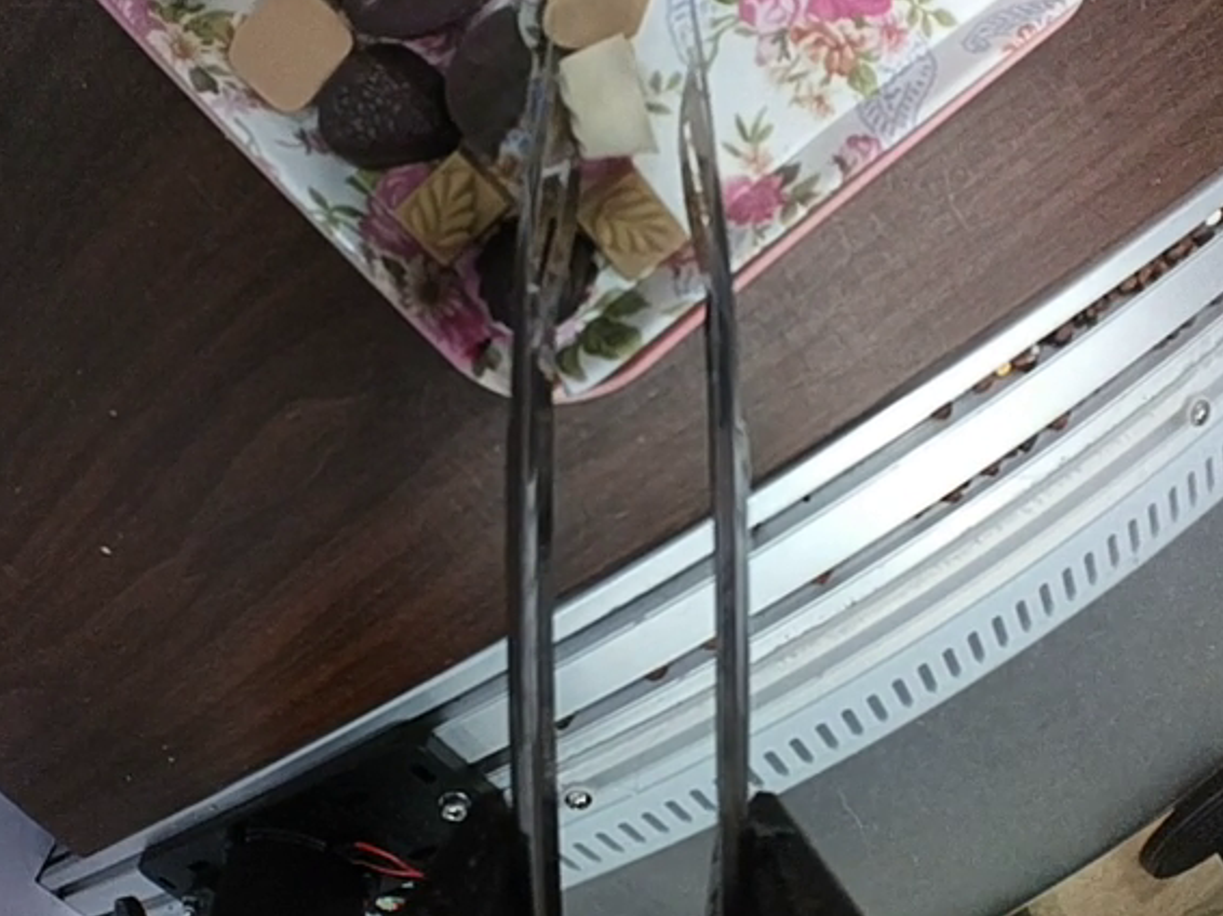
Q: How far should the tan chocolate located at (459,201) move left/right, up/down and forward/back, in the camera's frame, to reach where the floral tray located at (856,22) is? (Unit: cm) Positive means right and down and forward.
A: [9.6, -5.3, 0.4]
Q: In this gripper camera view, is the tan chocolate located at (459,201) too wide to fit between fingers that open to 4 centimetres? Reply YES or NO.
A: NO
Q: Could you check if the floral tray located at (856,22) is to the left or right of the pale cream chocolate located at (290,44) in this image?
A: right
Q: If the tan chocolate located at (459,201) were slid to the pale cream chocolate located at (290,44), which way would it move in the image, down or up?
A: up
